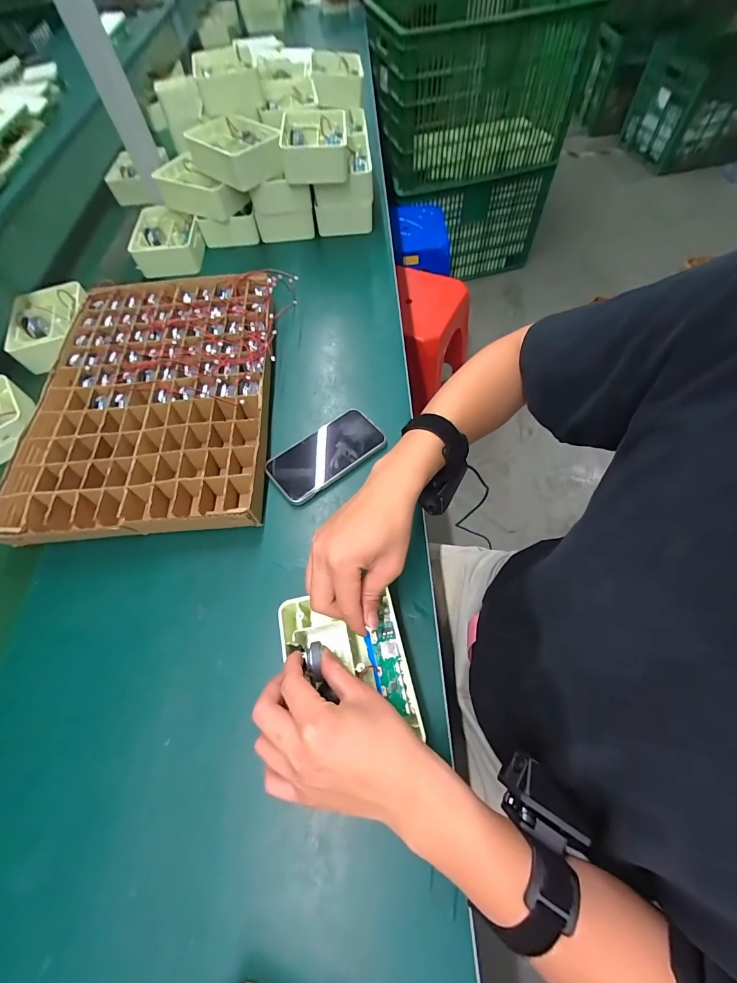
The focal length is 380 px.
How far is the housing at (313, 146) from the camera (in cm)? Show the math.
Edge pixels: (313, 108), (313, 184)
Actual size across the line of sight ≈ 12.9 cm
Size in pixels = 184 - 108 = 76 px
Distance = focal length × actual size / size in pixels = 380 × 12.9 / 76 = 64.5 cm
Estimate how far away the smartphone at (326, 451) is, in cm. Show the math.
Edge pixels: (277, 488), (371, 421)
Actual size across the line of sight ≈ 14.6 cm
Size in pixels = √((371 - 277)² + (488 - 421)²) = 115 px
Distance = focal length × actual size / size in pixels = 380 × 14.6 / 115 = 48.2 cm
